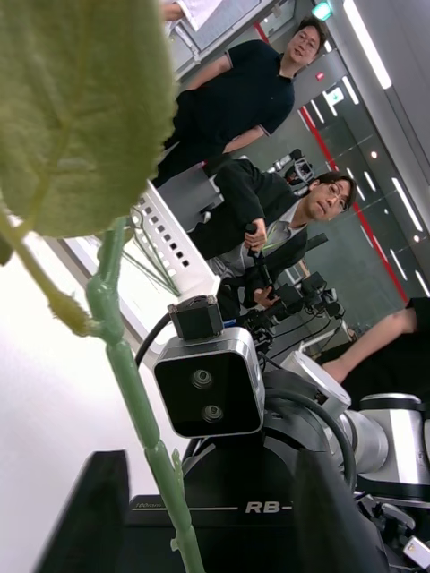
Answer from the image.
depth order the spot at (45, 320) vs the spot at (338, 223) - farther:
The spot at (338, 223)
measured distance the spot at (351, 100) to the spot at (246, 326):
4.88m
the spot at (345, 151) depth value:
4.90m
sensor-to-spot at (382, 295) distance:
4.97m
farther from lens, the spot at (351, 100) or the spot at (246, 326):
The spot at (351, 100)
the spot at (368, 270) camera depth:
4.97m
